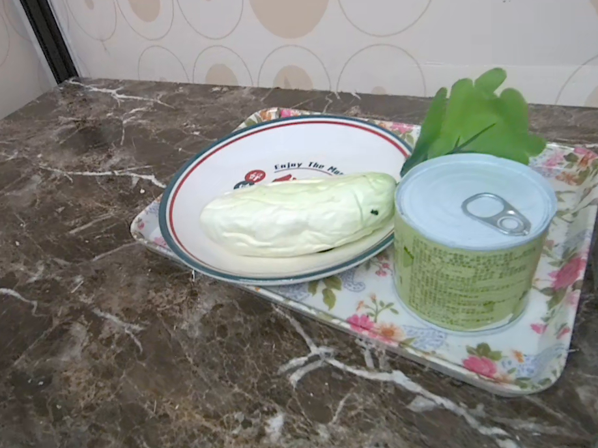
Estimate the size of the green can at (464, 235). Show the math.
True size ≈ 9.2 cm
Edge pixels: (436, 324), (490, 156)
Size in pixels = √((490 − 436)² + (324 − 156)²) = 176 px
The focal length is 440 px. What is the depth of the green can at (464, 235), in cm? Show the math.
Depth = focal length × true size / size in pixels = 440 × 9.2 / 176 = 23.0 cm
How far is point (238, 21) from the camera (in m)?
0.56
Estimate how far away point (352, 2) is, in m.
0.48
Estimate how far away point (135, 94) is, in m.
0.61
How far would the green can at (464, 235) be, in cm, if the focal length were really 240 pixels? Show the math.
Depth = focal length × true size / size in pixels = 240 × 9.2 / 176 = 12.5 cm
